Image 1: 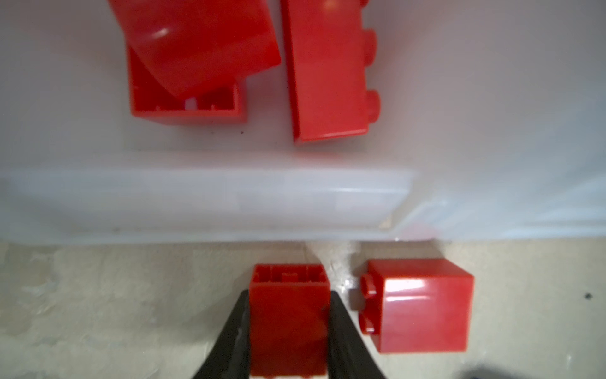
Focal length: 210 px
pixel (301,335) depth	82 mm
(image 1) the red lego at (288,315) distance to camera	82 mm
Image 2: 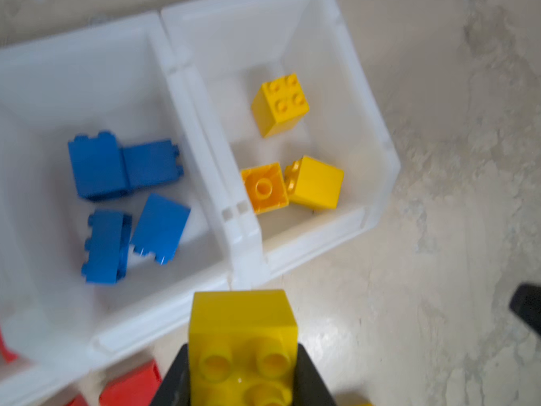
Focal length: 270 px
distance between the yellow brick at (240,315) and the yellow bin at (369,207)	171 mm
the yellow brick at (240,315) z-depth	79 mm
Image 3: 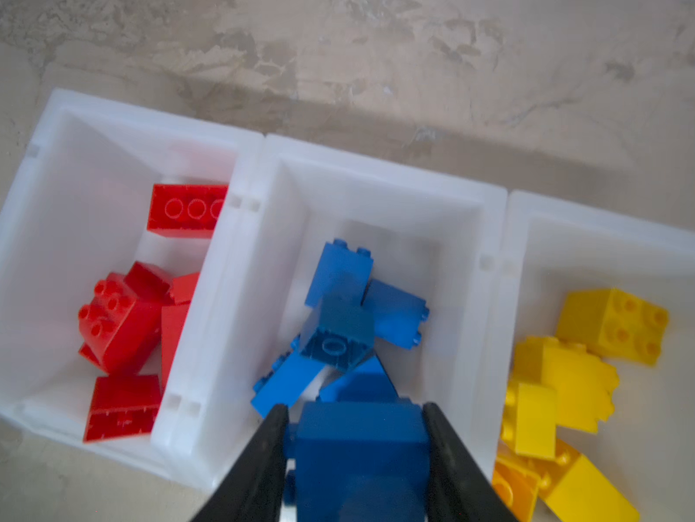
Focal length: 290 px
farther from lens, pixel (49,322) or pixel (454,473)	pixel (49,322)
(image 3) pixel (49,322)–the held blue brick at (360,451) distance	204 mm
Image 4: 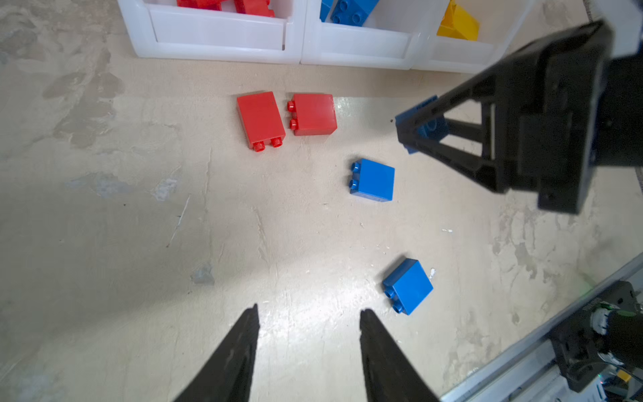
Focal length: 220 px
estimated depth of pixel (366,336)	84 mm
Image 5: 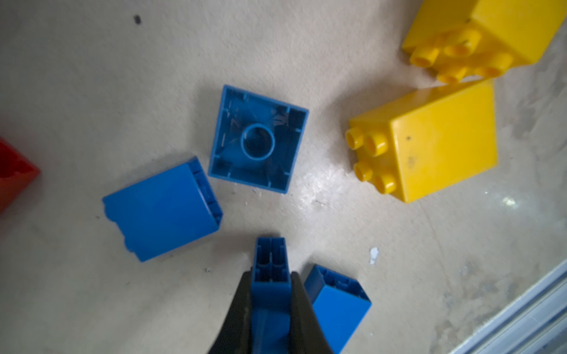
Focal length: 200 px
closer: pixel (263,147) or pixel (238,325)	pixel (238,325)
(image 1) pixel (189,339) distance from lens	99 mm
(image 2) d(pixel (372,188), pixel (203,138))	133 mm
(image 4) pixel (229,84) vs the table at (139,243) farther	pixel (229,84)
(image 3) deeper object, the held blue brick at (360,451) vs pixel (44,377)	pixel (44,377)
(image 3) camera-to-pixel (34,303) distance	167 mm
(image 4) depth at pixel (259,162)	201 mm
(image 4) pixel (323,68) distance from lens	233 mm
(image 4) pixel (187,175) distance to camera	181 mm
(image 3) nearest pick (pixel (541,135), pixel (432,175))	pixel (432,175)
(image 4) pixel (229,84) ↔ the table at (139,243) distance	141 mm
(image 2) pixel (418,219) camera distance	293 mm
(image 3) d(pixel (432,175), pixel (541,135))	147 mm
